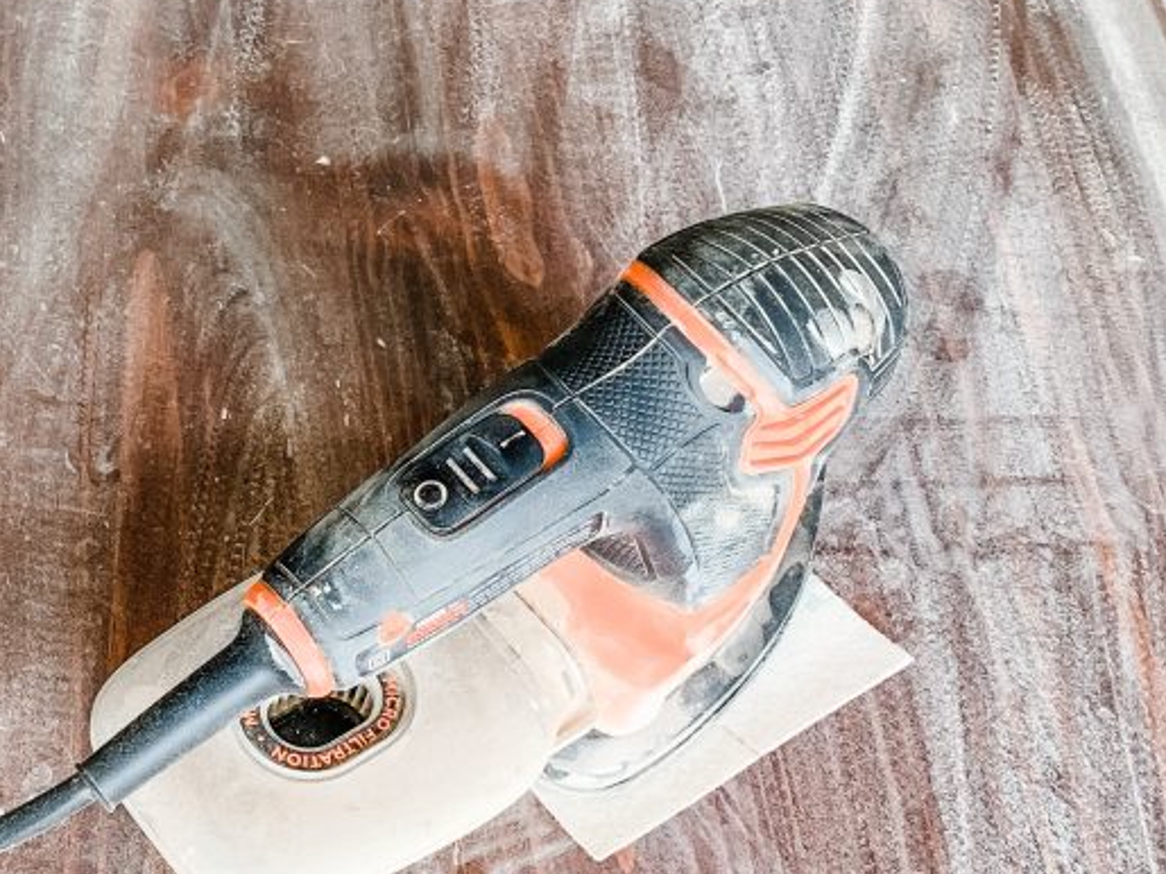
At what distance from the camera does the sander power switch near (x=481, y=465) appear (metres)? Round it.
About 0.88 metres.

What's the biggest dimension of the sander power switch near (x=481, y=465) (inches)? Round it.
It comes to about 2 inches.

